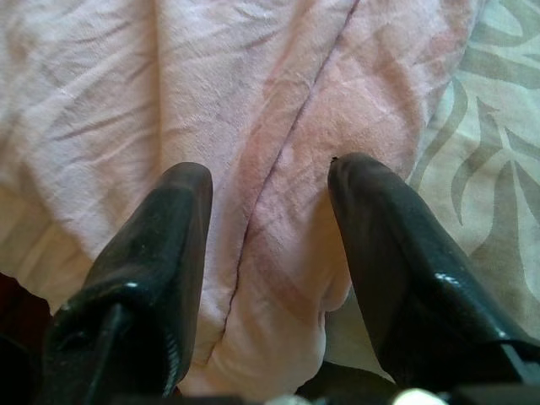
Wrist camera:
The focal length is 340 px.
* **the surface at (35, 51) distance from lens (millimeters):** 123
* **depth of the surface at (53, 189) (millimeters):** 121
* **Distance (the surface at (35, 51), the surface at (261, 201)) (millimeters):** 101
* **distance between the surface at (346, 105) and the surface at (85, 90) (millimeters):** 91
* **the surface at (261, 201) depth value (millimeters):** 108
